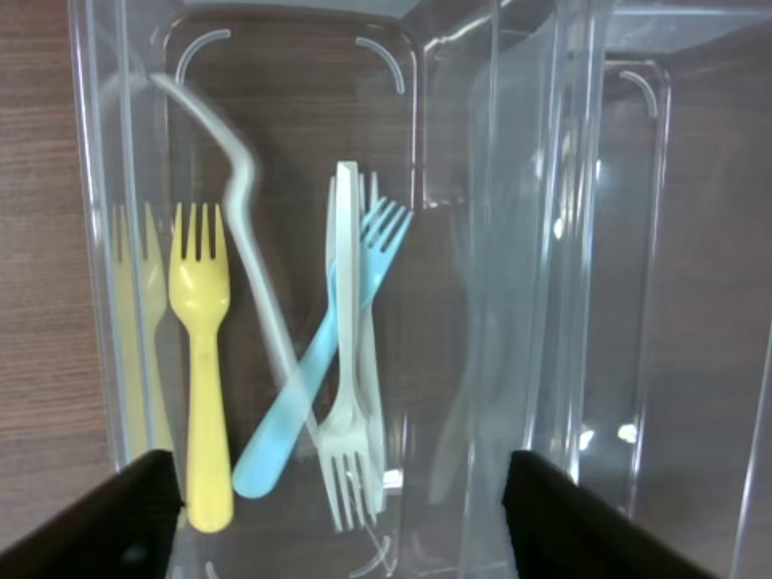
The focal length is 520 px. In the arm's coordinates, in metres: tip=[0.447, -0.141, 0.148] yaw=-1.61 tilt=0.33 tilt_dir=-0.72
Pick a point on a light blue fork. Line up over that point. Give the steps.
Light blue fork: at (383, 232)
Going straight down, the gripper lands at: (273, 296)
Offset right in the image ≈ 0.053 m
Offset up in the image ≈ 0.029 m
Image right, in the arm's axes = (cos(yaw), sin(yaw)) = (cos(-1.61), sin(-1.61)) = (-0.039, -0.999)
Image up, in the arm's axes = (-sin(yaw), cos(yaw)) = (0.999, -0.039)
Move = offset right × image right + offset up × image up = 0.053 × (-0.039, -0.999) + 0.029 × (0.999, -0.039) = (0.027, -0.054) m
New position = tip + move = (0.447, -0.141) + (0.027, -0.054) = (0.474, -0.195) m
Distance to move = √(0.027² + (-0.054)²) = 0.060 m
Lined up before the move (within 0.02 m)? 0.060 ≥ 0.02, so no
